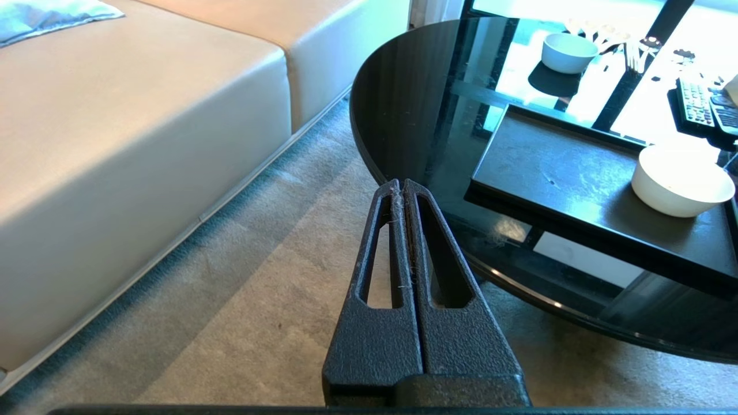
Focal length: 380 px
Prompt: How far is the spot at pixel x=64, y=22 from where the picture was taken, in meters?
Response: It's about 0.851 meters away.

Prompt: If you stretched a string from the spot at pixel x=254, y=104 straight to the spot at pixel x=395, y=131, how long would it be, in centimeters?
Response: It's about 42.8 centimeters.

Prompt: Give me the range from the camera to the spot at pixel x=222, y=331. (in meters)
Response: Maybe 0.848 meters.

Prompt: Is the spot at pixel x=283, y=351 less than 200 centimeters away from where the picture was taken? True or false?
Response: True

